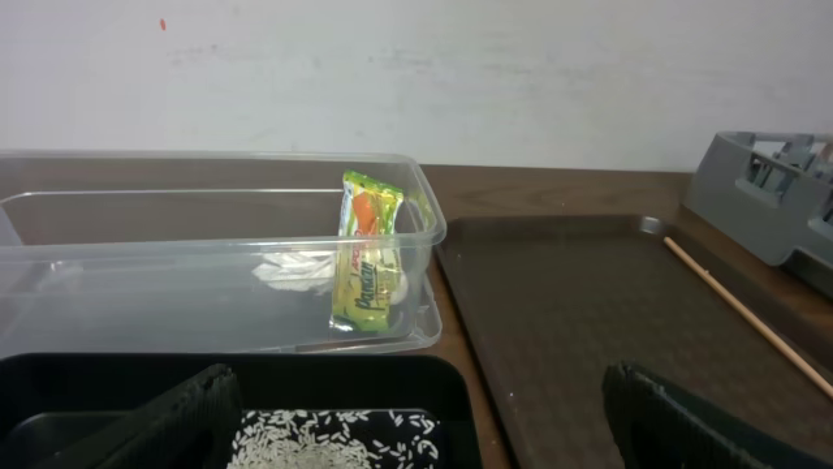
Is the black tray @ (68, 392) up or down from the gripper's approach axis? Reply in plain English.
Move down.
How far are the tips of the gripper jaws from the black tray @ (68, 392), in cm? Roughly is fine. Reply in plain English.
I'd put it at 26 cm.
